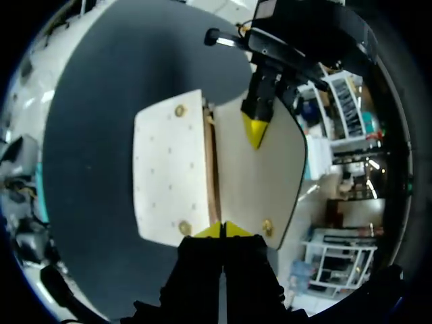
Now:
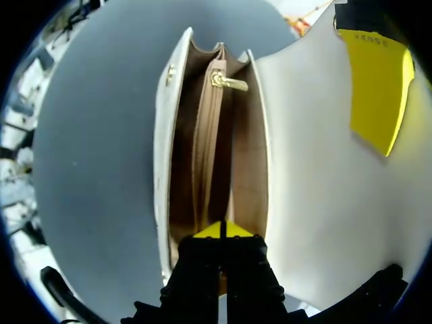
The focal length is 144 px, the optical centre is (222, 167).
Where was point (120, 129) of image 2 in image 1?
[124, 144]
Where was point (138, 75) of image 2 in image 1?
[132, 106]
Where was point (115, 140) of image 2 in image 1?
[121, 151]
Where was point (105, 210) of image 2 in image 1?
[115, 199]
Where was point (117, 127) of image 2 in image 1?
[122, 143]
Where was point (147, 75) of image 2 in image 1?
[138, 107]
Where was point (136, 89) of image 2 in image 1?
[131, 117]
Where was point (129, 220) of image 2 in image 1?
[132, 204]
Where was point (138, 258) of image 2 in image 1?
[138, 233]
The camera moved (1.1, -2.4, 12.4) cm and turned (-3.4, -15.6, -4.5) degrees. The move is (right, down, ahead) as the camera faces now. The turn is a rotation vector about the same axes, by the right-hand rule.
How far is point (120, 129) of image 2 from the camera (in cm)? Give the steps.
Same point in image 1: (124, 144)
Lens distortion: too large to triangulate
Depth by eye ≈ 14.4 cm
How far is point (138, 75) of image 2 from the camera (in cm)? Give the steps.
Same point in image 1: (132, 106)
Lens distortion: too large to triangulate
Depth by eye ≈ 14.9 cm
